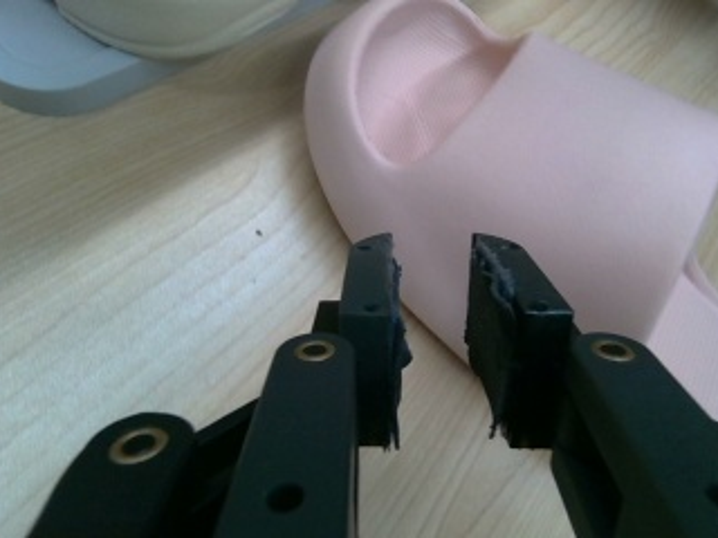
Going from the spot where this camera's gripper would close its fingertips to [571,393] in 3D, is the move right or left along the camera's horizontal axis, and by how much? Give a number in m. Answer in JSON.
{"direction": "right", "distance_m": 0.017}

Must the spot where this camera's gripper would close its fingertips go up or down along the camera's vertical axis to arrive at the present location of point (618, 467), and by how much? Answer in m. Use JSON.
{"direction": "down", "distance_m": 0.018}

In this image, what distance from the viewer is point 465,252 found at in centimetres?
14.6

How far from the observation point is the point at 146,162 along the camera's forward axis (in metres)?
0.163

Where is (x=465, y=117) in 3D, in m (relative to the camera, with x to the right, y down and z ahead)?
(0.033, -0.047, 0.148)

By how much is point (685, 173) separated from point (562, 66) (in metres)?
0.053

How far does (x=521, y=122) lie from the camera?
0.144m

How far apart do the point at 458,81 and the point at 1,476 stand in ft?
0.621

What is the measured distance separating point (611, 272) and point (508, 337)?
6.5 centimetres

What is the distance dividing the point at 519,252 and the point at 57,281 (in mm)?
126

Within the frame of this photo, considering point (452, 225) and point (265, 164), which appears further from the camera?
point (265, 164)

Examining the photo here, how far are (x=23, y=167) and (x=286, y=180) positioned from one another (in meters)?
0.080

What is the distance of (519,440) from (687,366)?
6.17 inches

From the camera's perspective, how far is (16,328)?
133 mm

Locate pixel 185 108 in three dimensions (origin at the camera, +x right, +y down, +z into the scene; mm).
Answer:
(-62, -57, 175)

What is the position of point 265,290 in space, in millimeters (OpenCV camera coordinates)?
(-30, 7, 158)

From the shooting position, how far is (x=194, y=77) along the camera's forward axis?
0.182 meters

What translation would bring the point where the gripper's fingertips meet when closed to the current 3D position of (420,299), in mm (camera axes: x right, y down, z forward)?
(5, 4, 49)

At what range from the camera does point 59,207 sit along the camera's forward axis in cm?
14.9

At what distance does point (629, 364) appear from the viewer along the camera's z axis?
6.8 cm

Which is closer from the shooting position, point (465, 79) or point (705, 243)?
point (465, 79)

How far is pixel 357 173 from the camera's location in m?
0.155

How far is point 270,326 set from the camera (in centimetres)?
15.4

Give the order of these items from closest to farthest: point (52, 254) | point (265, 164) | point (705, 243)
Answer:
point (52, 254) < point (265, 164) < point (705, 243)

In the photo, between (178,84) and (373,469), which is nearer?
(373,469)

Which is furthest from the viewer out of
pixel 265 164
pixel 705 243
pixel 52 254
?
pixel 705 243

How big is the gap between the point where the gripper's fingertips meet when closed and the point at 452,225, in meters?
0.041
